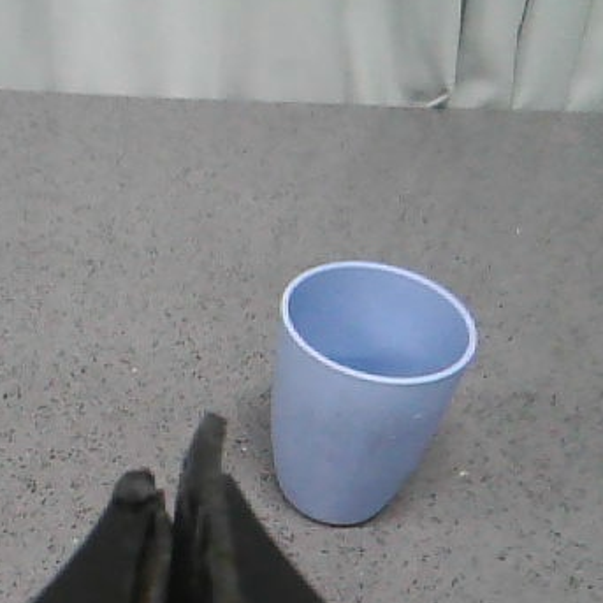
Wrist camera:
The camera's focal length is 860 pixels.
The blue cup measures 2.8 inches across.
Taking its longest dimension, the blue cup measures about 4.6 inches.
